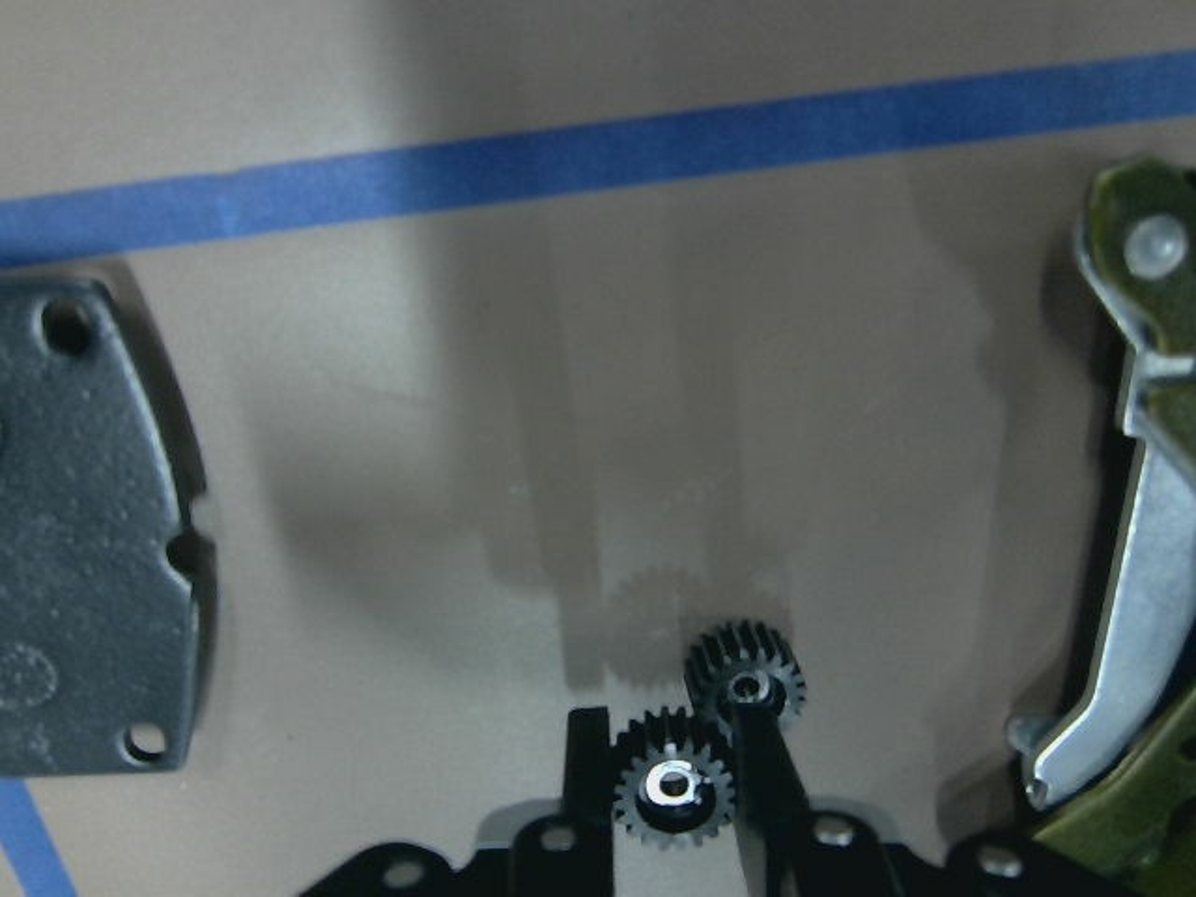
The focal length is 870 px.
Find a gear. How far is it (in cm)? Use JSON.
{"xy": [740, 664], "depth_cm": 16.0}
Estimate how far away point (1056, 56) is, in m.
0.136
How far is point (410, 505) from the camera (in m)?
0.154
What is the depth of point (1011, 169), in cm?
14.1
